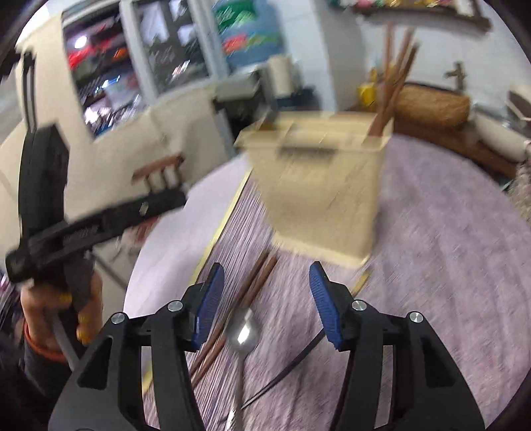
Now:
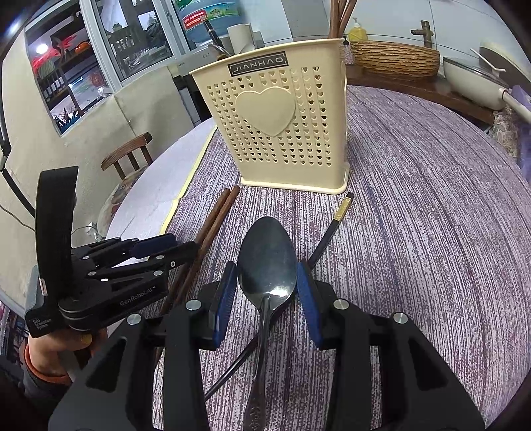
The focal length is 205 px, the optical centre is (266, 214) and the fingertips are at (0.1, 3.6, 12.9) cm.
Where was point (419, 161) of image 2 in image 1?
[438, 234]
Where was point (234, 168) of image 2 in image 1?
[267, 222]
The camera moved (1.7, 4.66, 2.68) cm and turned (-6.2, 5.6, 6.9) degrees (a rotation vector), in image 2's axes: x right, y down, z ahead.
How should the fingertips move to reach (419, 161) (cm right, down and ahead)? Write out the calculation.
In image 1: (438, 234)
Lens distortion: too large to triangulate
Depth by eye ≈ 20.5 cm
Right of the camera ≈ 20.0 cm
Down from the camera ≈ -6.9 cm
From the fingertips = (right, down, depth) - fingertips = (20.0, -6.9, 20.5) - (0.1, 3.6, 12.9) = (19.9, -10.5, 7.6) cm
Between the fingers? no
